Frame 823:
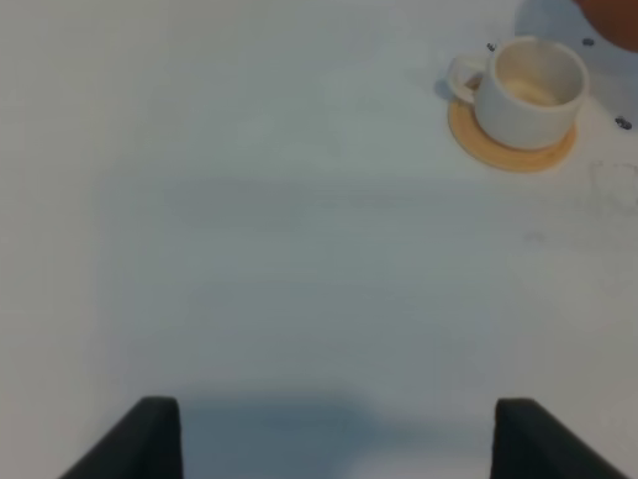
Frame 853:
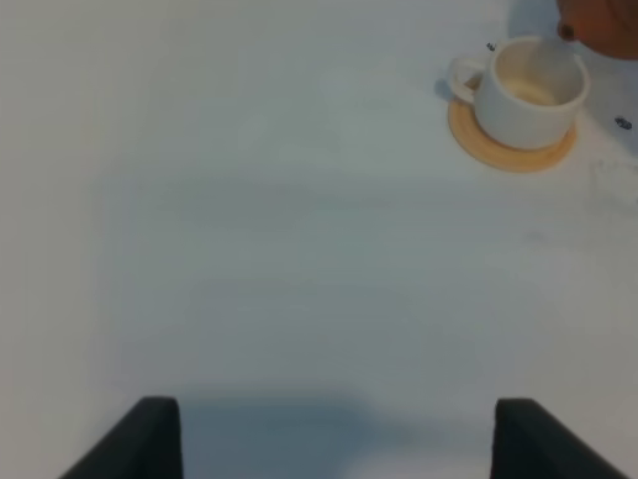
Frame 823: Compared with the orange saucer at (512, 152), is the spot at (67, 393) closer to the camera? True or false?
true
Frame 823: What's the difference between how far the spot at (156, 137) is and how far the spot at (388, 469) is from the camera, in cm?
9.6
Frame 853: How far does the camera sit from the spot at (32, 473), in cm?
30.8
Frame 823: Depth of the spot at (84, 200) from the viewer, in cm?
38.8
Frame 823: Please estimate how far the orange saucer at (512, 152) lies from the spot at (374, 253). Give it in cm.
10.4
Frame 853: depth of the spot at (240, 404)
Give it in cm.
33.0
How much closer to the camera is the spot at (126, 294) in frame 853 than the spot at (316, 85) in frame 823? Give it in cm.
8.8
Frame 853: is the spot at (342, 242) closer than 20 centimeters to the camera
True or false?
false
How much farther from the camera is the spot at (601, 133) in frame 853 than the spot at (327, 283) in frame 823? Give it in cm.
7.0
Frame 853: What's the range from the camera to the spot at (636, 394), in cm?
34.6
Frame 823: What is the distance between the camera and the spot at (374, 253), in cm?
38.1
